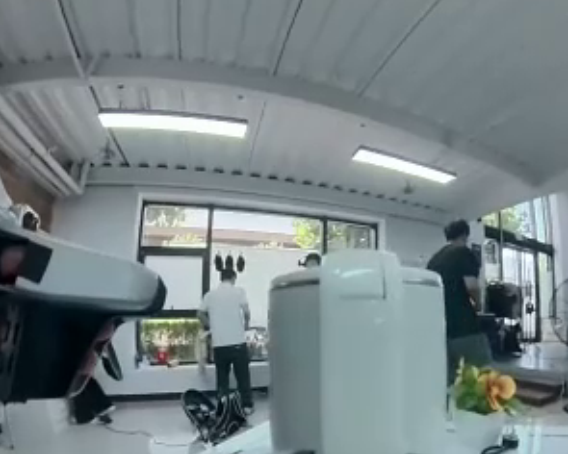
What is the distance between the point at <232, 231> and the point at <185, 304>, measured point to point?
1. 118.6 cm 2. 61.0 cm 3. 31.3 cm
1.
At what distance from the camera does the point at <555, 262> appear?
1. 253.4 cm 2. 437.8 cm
2.
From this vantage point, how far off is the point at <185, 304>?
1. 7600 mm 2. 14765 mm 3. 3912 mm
3.
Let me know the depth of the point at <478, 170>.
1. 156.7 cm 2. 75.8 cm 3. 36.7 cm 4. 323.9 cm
4.
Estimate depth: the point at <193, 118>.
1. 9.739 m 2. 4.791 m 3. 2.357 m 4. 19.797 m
3.
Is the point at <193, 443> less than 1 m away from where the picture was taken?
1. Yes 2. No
2.
